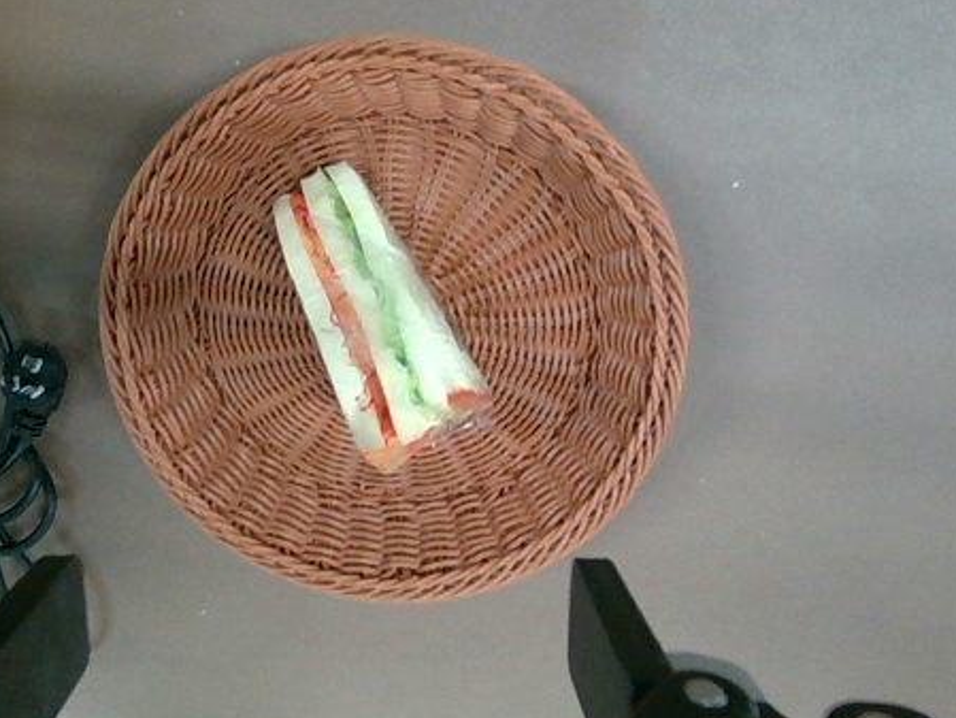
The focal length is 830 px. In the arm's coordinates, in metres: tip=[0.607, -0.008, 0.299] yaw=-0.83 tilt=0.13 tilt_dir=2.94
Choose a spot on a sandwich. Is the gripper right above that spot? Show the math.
Sandwich: pixel (411, 388)
Going straight down, the gripper lands at: (415, 310)
Gap right in the image ≈ 0.001 m
Gap up in the image ≈ -0.028 m
Image right, in the arm's axes = (cos(yaw), sin(yaw)) = (cos(-0.83), sin(-0.83)) = (0.675, -0.738)
Image up, in the arm's axes = (-sin(yaw), cos(yaw)) = (0.738, 0.675)
Move = gap right × image right + gap up × image up = 0.001 × (0.675, -0.738) + (-0.028) × (0.738, 0.675) = (-0.020, -0.020) m
Goal = tip + move = (0.607, -0.008) + (-0.020, -0.020) = (0.587, -0.028) m
Distance to move = √((-0.020)² + (-0.020)²) = 0.028 m
Lined up (within 0.02 m)? 0.028 ≥ 0.02, so no
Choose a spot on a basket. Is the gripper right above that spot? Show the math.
Basket: pixel (539, 231)
Going straight down, the gripper lands at: (415, 310)
Gap right in the image ≈ 0.058 m
Gap up in the image ≈ 0.024 m
Image right, in the arm's axes = (cos(yaw), sin(yaw)) = (cos(-0.83), sin(-0.83)) = (0.675, -0.738)
Image up, in the arm's axes = (-sin(yaw), cos(yaw)) = (0.738, 0.675)
Move = gap right × image right + gap up × image up = 0.058 × (0.675, -0.738) + 0.024 × (0.738, 0.675) = (0.057, -0.027) m
Goal = tip + move = (0.607, -0.008) + (0.057, -0.027) = (0.664, -0.035) m
Distance to move = √(0.057² + (-0.027)²) = 0.063 m
Lined up (within 0.02 m)? 0.063 ≥ 0.02, so no
